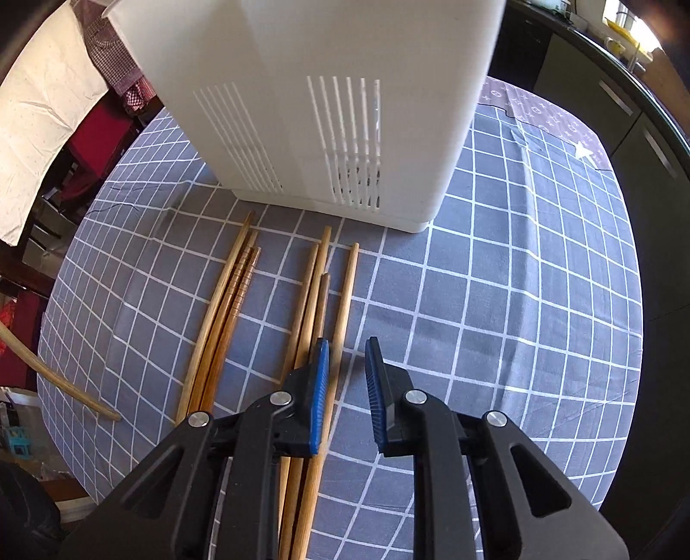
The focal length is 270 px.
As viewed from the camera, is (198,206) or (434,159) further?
(198,206)

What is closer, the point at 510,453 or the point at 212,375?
the point at 510,453

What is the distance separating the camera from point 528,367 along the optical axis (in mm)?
117

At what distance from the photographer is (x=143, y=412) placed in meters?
0.13

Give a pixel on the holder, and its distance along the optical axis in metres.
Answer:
(328, 108), 0.077 metres

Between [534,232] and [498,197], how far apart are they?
3.5cm

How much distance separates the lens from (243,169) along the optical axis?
0.421 feet

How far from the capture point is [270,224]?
0.16m

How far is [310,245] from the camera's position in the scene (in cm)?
15.2

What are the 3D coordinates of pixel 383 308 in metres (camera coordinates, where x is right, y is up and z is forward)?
(0.021, -0.012, 0.137)

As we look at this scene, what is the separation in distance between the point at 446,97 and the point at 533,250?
0.13 metres

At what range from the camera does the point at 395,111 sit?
0.232 feet

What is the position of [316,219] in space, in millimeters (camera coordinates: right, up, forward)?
(-16, 39, 158)

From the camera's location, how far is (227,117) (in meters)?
0.09

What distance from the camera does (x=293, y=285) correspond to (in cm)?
14.6

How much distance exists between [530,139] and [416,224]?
16.9cm

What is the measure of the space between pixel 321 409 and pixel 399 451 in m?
0.03

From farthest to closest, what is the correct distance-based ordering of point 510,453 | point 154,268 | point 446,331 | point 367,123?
point 154,268
point 446,331
point 367,123
point 510,453
